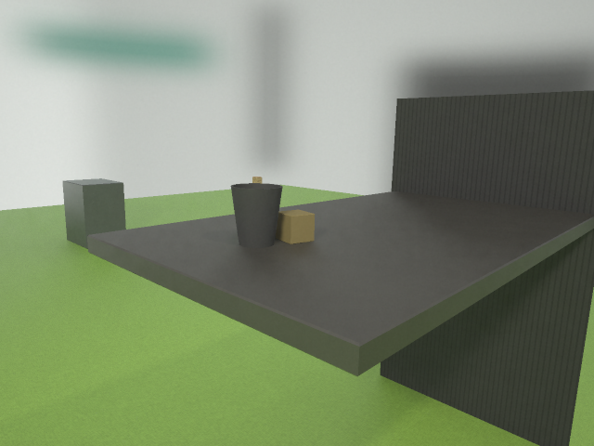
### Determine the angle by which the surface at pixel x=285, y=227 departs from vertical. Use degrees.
~0 degrees

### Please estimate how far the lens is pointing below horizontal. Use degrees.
~11 degrees

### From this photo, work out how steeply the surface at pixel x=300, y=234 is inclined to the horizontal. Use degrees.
~90 degrees

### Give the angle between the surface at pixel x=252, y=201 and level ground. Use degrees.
~82 degrees

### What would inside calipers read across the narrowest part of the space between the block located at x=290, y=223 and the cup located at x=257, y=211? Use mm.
~10 mm

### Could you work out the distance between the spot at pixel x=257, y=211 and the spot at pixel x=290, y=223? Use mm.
~62 mm

